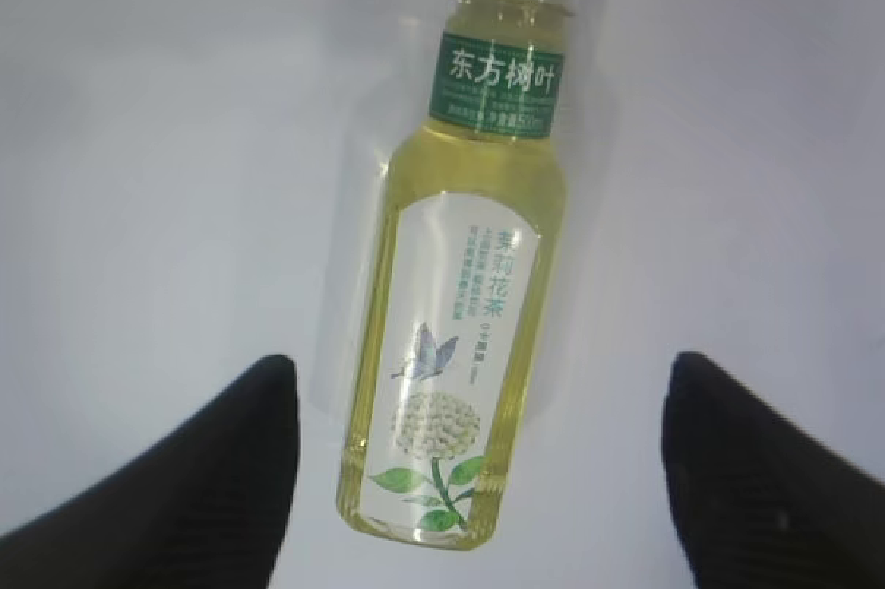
What is the forward (approach-axis) distance from the jaw tips to the bottle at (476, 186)?
Answer: 10.4 centimetres
Could you tell me the side and height adjustment to line the gripper up with the bottle?
Answer: 0.1 centimetres left, 0.3 centimetres up
